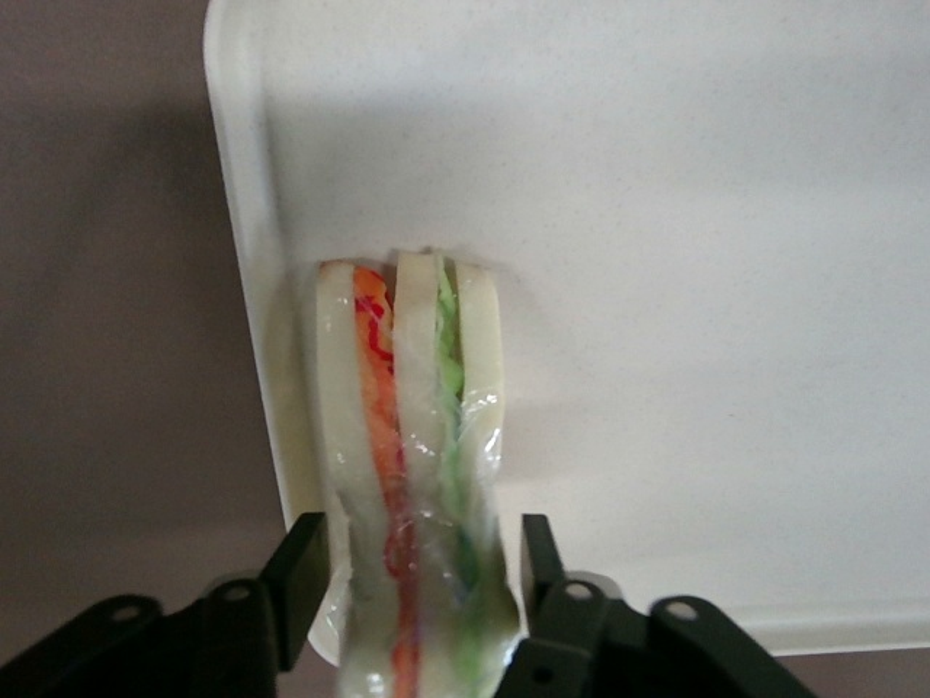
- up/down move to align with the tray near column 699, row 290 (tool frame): 7.0 cm up
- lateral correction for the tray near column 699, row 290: right
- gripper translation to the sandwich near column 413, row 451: 0.2 cm left, 3.2 cm up, 1.7 cm back
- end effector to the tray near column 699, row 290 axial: 3.3 cm
